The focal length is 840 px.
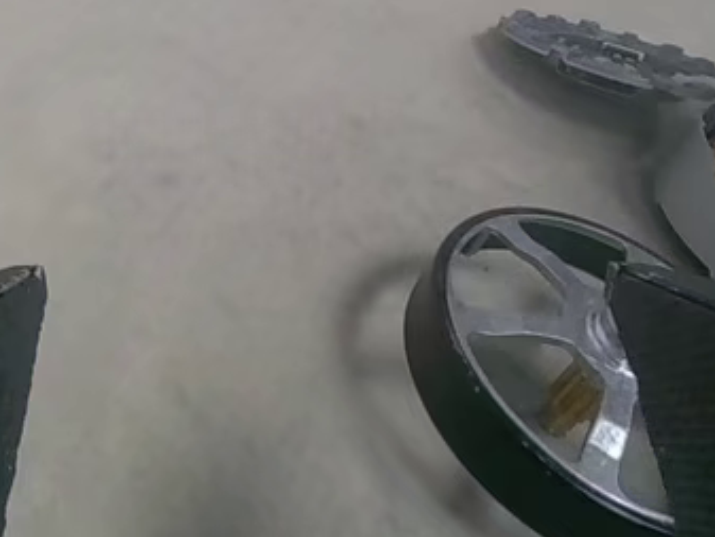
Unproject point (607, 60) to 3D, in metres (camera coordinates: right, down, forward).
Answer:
(0.077, -0.066, 0.272)

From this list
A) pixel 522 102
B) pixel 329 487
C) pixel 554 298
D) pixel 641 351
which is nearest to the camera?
pixel 641 351

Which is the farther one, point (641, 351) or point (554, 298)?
point (554, 298)

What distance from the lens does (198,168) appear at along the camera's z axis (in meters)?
0.182

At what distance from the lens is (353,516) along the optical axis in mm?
136

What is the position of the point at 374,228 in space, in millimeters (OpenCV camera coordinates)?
(3, -9, 190)

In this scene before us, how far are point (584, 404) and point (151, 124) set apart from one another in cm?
10.8

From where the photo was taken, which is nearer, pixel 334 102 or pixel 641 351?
pixel 641 351

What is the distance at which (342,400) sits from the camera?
6.00 inches

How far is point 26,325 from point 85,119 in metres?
0.098

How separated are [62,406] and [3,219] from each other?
4.3cm

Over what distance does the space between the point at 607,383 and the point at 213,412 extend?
0.065 meters

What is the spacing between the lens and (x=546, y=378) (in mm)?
173

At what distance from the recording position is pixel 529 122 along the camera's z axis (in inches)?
9.91

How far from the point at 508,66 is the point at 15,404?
217 mm

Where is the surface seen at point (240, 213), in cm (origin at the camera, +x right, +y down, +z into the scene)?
(-2.5, -1.2, 17.7)

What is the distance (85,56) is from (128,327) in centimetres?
8.5

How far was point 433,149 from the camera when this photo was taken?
0.222 metres

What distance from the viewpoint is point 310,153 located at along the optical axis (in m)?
0.201

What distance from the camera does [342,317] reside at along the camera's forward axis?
16.7 centimetres

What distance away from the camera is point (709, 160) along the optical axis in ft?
0.735

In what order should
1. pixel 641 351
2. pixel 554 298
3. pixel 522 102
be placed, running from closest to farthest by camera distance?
1. pixel 641 351
2. pixel 554 298
3. pixel 522 102

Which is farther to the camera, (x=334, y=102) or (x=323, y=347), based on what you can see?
(x=334, y=102)
